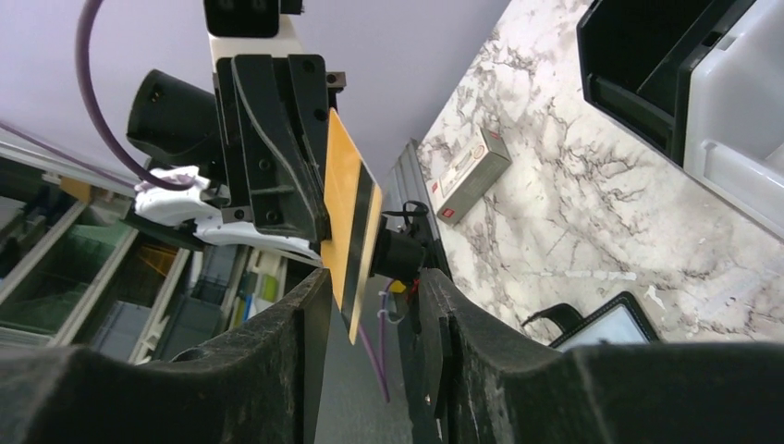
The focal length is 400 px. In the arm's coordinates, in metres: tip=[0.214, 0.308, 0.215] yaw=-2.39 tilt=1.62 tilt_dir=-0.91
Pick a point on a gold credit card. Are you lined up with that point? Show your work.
Gold credit card: at (352, 190)
Spot straight below the gripper: (376, 274)
Gap right in the picture: about 0.020 m, after correcting for the viewing angle (in raw pixels, the point is left of the landing spot)
Gap up in the picture: about 0.014 m
Picture right, in the arm's axes = (cos(yaw), sin(yaw)) = (cos(-2.39), sin(-2.39)) = (-0.731, -0.683)
Picture up, in the arm's axes = (-sin(yaw), cos(yaw)) = (0.683, -0.731)
Move = gap right * picture right + gap up * picture up = 0.020 * (-0.731, -0.683) + 0.014 * (0.683, -0.731) = (-0.005, -0.024) m
New position = tip + move = (0.214, 0.308) + (-0.005, -0.024) = (0.209, 0.284) m
Length of the move = sqrt((-0.005)^2 + (-0.024)^2) = 0.025 m
Lined up (within 0.02 m)? 0.025 >= 0.02, so no
